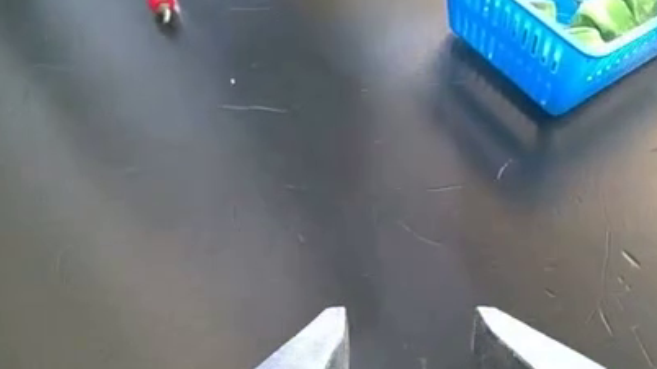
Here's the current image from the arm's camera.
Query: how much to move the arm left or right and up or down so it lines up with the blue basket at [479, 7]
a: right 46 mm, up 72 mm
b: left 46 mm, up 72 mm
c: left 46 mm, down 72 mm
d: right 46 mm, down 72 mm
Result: a
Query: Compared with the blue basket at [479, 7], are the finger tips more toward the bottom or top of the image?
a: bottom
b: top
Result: a
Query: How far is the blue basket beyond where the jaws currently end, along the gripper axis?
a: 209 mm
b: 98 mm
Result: a
